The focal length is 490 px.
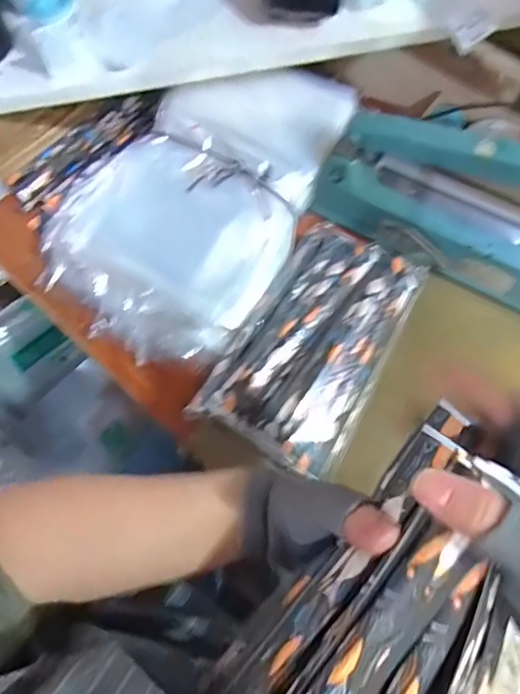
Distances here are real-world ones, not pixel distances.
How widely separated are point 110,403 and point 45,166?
1.727 feet

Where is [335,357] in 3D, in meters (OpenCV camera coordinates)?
(0.073, 0.011, 0.474)

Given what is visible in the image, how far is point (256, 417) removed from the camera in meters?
0.453

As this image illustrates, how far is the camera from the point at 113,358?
52.3 cm

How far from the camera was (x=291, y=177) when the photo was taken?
0.527 meters

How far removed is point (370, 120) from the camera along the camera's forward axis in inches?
19.12

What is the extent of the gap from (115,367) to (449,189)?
0.394 meters

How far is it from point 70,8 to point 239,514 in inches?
19.60

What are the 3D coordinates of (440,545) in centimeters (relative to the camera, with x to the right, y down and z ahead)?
(7.9, 8.8, 21.6)

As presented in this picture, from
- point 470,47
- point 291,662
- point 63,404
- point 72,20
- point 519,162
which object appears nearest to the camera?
point 291,662

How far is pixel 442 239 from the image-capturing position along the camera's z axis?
0.504m

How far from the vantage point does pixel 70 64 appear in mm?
503

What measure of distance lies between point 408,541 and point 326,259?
1.135ft

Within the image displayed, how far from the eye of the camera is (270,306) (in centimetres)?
50.5

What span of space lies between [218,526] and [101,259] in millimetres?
309

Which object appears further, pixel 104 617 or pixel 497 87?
pixel 497 87

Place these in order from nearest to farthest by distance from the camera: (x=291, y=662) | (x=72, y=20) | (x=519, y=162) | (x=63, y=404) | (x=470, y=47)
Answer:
(x=291, y=662) < (x=519, y=162) < (x=72, y=20) < (x=470, y=47) < (x=63, y=404)

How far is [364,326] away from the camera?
487mm

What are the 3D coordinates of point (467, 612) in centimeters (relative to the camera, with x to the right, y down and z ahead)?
(9.0, 11.5, 21.3)

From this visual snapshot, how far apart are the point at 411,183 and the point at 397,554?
1.316 feet

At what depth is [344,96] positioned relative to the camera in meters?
0.569

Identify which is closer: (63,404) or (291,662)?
(291,662)

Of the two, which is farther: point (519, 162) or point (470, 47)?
point (470, 47)
